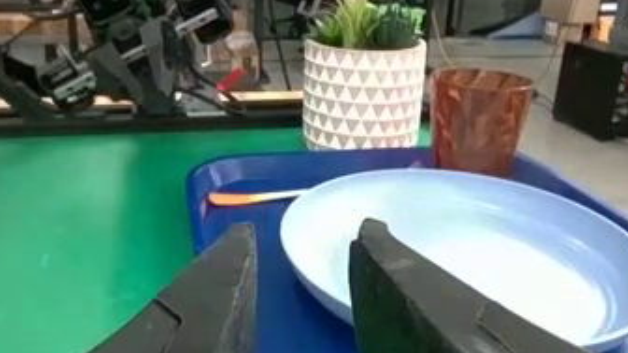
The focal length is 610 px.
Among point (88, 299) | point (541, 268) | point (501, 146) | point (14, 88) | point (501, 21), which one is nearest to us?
point (88, 299)

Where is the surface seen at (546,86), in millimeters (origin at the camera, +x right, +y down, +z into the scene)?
(1648, -644, 4480)

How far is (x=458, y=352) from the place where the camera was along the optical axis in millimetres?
68

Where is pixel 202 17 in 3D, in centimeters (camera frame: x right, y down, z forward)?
(-10.5, -15.0, 56.3)

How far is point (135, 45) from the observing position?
0.54 m

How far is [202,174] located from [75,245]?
13.5 cm

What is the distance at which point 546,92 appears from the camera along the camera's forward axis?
4332mm

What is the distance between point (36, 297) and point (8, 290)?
0.082 feet

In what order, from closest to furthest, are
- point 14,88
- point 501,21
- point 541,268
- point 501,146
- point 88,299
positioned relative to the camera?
point 88,299 → point 541,268 → point 501,146 → point 14,88 → point 501,21

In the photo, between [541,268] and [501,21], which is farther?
[501,21]

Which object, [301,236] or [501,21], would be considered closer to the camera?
[301,236]

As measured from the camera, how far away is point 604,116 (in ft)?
11.79

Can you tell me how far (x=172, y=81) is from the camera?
0.55 meters

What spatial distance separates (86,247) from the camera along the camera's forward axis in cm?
46.6

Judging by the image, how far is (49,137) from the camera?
0.71m

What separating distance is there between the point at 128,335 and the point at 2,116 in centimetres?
75.3

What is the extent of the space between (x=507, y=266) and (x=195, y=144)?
0.38 metres

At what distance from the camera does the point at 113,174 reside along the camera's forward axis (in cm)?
60.4

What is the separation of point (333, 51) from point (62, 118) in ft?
1.13

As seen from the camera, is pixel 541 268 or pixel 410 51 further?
pixel 410 51

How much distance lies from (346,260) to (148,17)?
29.2cm

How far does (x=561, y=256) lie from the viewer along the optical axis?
46.6 cm

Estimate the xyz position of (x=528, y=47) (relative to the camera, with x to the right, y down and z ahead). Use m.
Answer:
(1.870, -1.141, 5.506)
